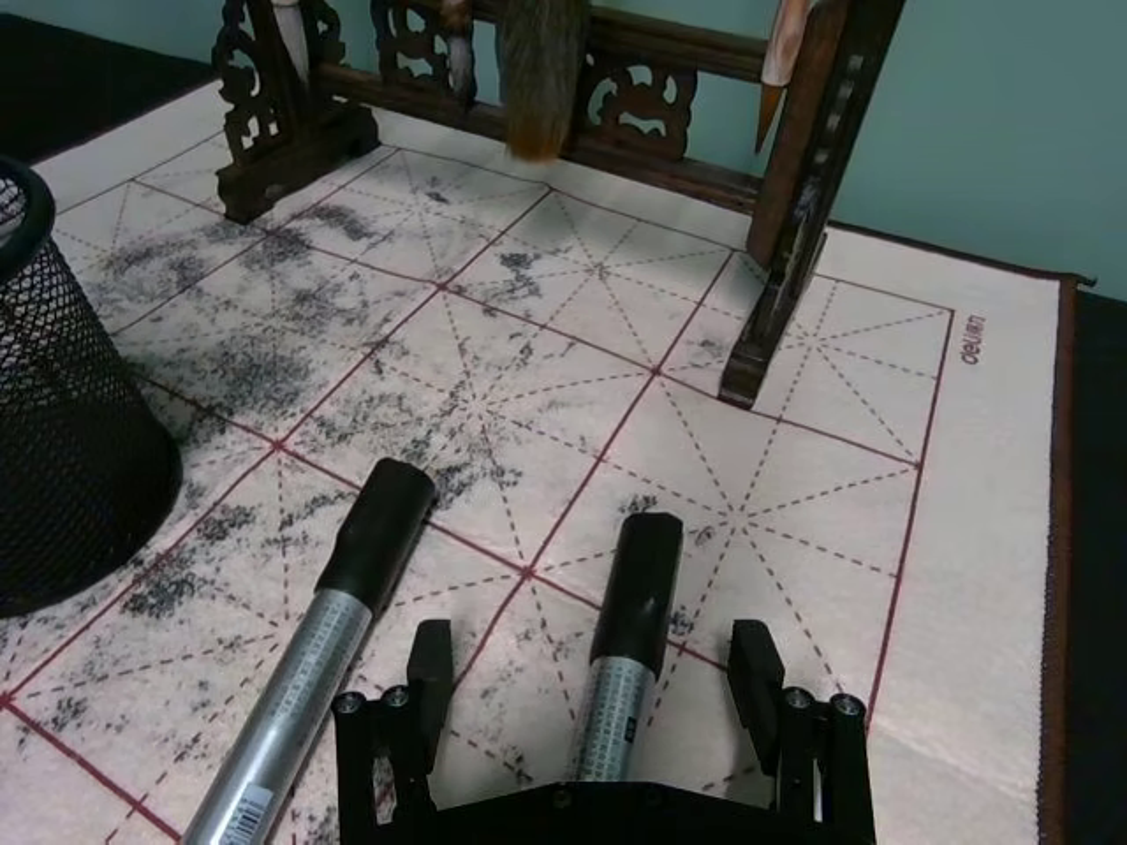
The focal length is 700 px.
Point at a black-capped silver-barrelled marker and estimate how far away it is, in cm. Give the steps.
Position in the image: (377, 536)
Opposite edges: (288, 649), (342, 676)
Size in the image = √((342 - 288)² + (676 - 649)²) = 60 px
True size ≈ 1.5 cm
Distance = focal length × true size / size in the image = 700 × 1.5 / 60 = 17.5 cm
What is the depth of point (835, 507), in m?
0.222
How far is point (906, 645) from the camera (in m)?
0.190
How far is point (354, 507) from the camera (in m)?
0.199
